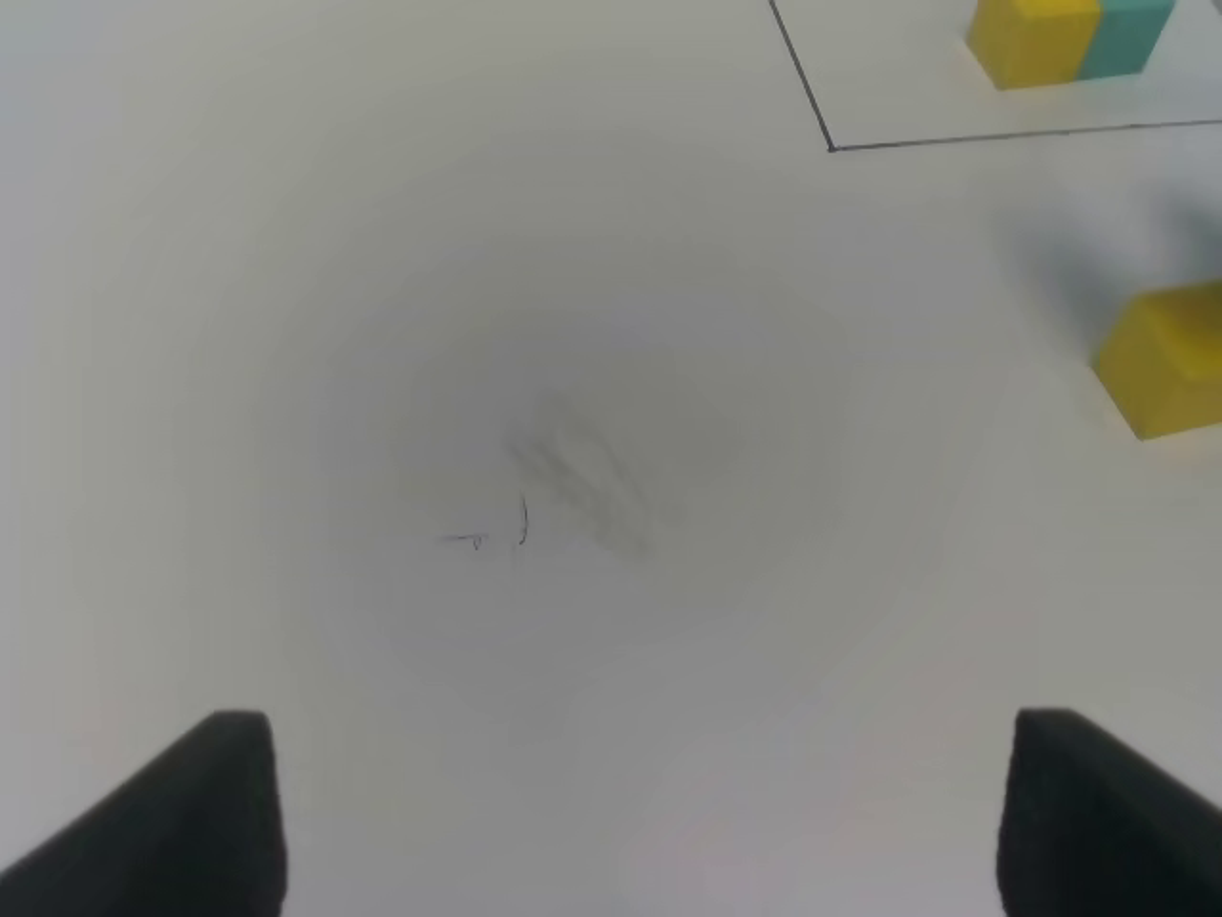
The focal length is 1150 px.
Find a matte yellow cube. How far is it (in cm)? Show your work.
Location: (1159, 358)
Opposite edges: (1158, 293), (1158, 434)
Size in pixels = 434 - 293 = 141 px
Actual size: about 5.3 cm
Distance from the camera = focal length * actual size / size in pixels = 1150 * 5.3 / 141 = 43.2 cm
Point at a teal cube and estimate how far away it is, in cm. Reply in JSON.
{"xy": [1138, 33], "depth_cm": 54.7}
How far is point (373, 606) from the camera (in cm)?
37.6
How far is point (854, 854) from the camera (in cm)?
33.9
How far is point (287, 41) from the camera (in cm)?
54.0
